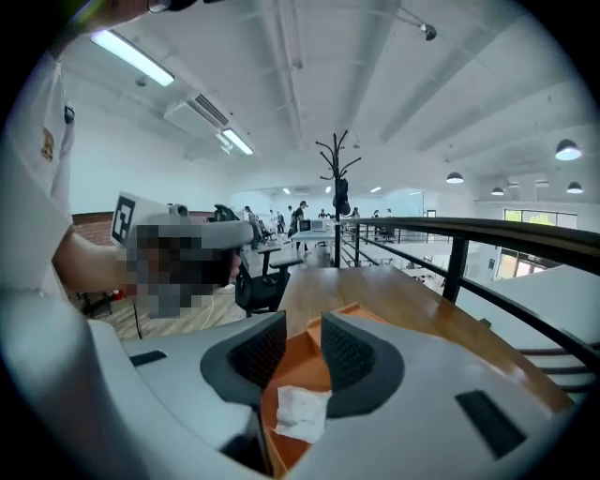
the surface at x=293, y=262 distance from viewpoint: 0.97m.
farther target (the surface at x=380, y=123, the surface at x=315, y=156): The surface at x=315, y=156.
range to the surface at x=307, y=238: 2.34m.
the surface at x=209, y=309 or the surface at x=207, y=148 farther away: The surface at x=207, y=148.
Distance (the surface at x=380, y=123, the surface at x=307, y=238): 4.50m.
